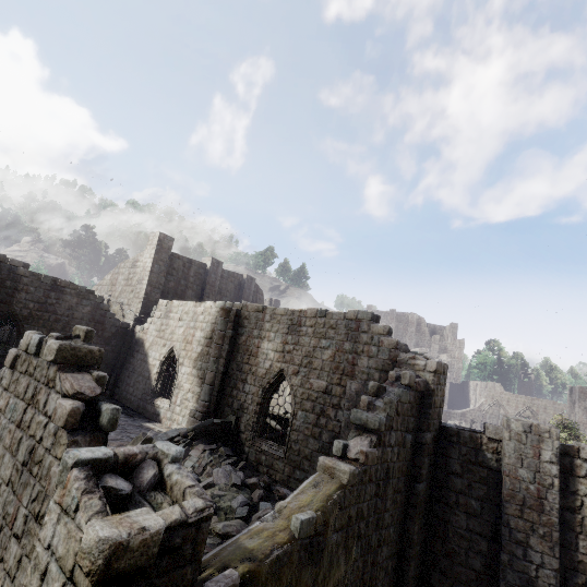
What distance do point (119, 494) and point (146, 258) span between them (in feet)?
76.3

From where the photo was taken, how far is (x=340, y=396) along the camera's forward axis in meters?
13.1

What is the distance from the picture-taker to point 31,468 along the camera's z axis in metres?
5.34

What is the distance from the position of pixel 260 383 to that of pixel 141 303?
42.1 ft

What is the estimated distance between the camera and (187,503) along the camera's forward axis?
4167mm

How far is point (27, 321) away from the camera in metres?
19.2

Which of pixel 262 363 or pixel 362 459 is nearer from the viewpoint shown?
pixel 362 459

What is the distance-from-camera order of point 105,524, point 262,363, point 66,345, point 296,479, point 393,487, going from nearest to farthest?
point 105,524 < point 66,345 < point 393,487 < point 296,479 < point 262,363

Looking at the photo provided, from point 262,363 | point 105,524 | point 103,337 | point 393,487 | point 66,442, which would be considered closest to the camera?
point 105,524

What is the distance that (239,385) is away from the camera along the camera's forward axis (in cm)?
1631

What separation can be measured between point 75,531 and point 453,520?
1122 centimetres

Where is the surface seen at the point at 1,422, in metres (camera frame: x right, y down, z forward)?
(-5.60, 2.49, 6.61)

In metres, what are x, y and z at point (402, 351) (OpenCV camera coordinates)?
(3.82, 2.08, 12.41)

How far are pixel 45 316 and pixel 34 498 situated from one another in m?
18.2

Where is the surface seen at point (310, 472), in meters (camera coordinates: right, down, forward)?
(0.61, 6.63, 12.92)

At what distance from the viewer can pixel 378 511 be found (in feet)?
29.7

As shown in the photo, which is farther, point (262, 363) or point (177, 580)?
point (262, 363)

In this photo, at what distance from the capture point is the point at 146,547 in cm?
355

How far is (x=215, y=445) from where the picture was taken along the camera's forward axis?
44.9ft

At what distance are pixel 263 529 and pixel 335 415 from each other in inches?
277

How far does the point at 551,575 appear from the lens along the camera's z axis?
9448 mm

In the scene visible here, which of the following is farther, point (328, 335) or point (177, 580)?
point (328, 335)

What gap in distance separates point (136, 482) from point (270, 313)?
12.0 metres
